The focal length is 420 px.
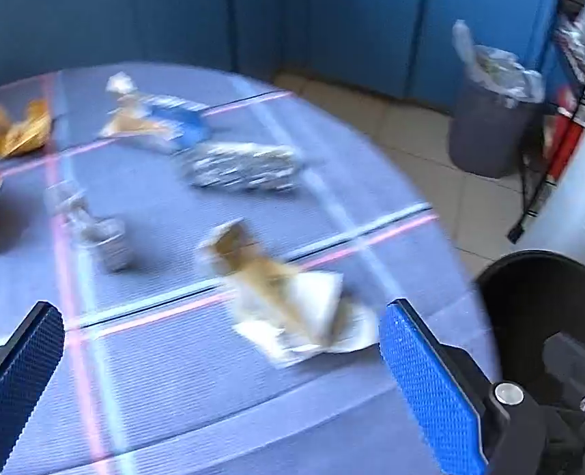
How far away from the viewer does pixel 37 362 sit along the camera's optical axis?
0.09 meters

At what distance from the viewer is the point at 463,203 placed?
3.701 feet

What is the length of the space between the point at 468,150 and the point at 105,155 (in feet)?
3.64

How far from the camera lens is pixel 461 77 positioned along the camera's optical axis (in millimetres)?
1225

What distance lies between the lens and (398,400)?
197mm

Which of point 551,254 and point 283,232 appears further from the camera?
point 551,254

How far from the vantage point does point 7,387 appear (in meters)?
0.07

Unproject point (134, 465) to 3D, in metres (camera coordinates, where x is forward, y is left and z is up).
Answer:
(0.167, 0.068, -0.109)

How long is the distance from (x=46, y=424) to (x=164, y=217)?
0.15 meters

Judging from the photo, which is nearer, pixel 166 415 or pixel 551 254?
pixel 166 415

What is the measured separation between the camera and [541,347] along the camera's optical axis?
1.338 feet

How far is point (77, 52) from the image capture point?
56.5 cm

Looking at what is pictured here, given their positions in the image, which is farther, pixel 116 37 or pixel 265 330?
pixel 116 37

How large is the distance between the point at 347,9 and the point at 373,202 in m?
1.16

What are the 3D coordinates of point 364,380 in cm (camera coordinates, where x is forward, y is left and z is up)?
(20.3, -3.8, -7.2)

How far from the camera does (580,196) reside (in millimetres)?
659

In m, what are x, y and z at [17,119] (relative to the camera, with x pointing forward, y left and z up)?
(0.317, 0.251, 0.106)

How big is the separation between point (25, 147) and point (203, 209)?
0.543 feet

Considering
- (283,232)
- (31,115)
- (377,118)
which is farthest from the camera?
(377,118)

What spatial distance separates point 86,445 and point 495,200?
121.4 cm

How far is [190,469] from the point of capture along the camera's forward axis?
0.17m

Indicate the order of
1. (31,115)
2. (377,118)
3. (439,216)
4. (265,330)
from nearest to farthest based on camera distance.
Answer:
(265,330), (31,115), (439,216), (377,118)
